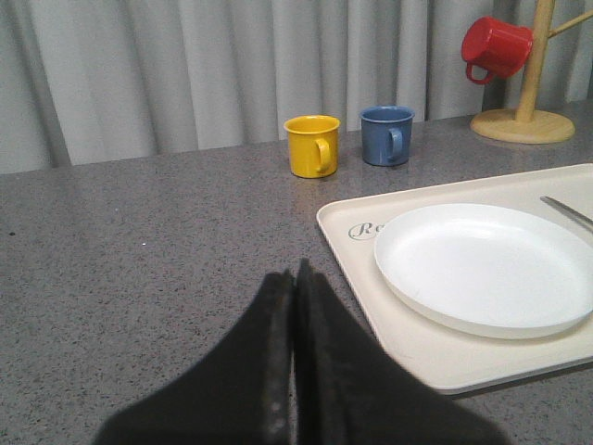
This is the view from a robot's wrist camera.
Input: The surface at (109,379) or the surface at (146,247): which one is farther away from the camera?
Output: Farther: the surface at (146,247)
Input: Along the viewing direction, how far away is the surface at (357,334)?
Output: It's 3.4 inches away.
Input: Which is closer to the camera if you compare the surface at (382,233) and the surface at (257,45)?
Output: I'd say the surface at (382,233).
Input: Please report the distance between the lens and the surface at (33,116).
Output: The camera is 27.6 inches from the surface at (33,116).
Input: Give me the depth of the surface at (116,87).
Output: 27.6 inches, roughly.
